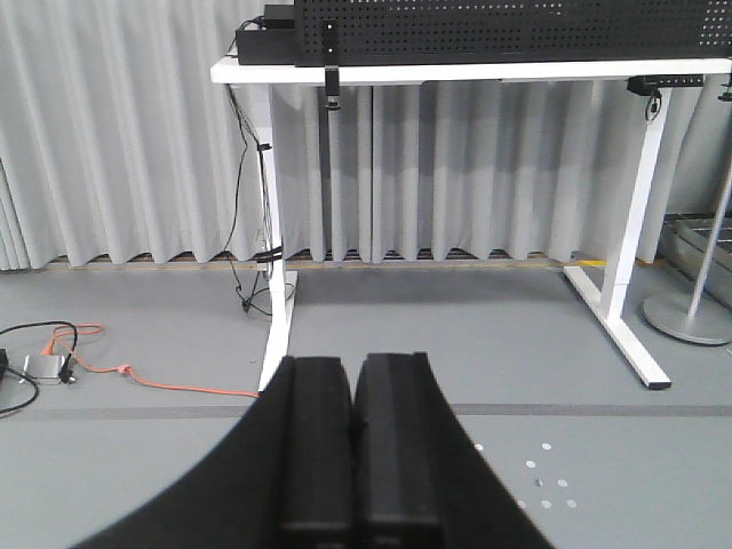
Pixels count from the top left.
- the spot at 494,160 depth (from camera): 2.02 m
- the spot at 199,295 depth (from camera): 1.99 m
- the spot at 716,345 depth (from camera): 1.70 m
